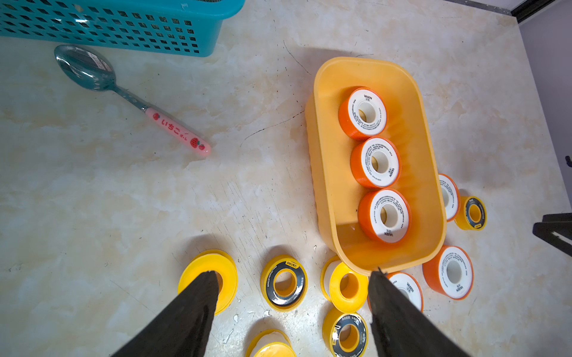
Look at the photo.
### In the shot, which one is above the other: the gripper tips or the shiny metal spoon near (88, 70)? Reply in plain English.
The shiny metal spoon near (88, 70) appears above the gripper tips in the shot.

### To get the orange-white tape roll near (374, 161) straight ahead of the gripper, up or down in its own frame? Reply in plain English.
For pointing at the orange-white tape roll near (374, 161), the required vertical shift in gripper coordinates is down.

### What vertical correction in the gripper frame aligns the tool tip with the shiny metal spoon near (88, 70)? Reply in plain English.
The TCP, moving up or down in the tool frame to center on the shiny metal spoon near (88, 70), needs to go 84 mm up.

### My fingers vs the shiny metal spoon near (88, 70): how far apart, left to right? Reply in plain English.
Probably 210 mm to the left.

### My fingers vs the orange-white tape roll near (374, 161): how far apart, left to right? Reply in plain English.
Probably 132 mm to the right.

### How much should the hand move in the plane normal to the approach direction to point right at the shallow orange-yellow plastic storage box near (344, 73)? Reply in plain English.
It's 77 mm to the right and 78 mm up in the gripper's frame.

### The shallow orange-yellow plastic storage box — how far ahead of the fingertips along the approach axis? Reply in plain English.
Still 235 mm.

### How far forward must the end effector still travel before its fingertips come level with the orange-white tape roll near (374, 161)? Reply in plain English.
About 217 mm, forward only.

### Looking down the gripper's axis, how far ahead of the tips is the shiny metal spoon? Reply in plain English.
It's 171 mm.

